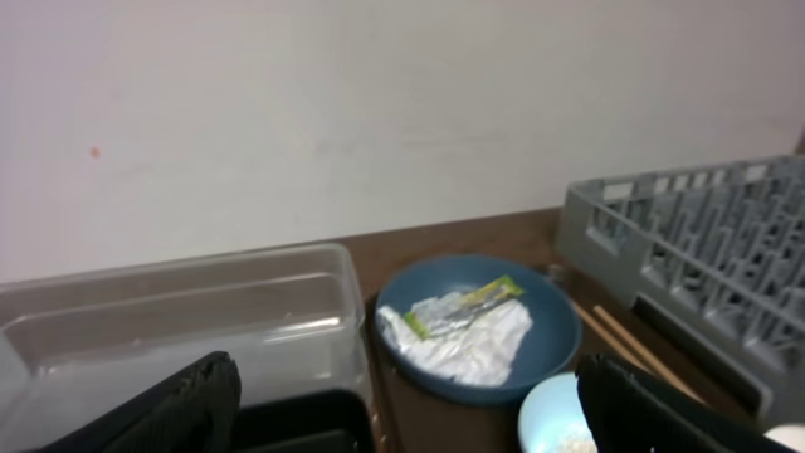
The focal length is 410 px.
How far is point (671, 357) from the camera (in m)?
0.407
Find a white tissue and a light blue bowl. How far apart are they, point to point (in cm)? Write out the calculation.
White tissue: pixel (468, 356), depth ≈ 39.0 cm
Light blue bowl: pixel (551, 422), depth ≈ 33.4 cm
Difference across the image ≈ 7.1 cm
Depth difference = 39.0 - 33.4 = 5.6 cm
Straight-line distance = √(difference across the image² + depth difference²) = √(7.1² + 5.6²) = 9.0 cm
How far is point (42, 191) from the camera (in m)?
0.502
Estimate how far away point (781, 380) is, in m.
0.329
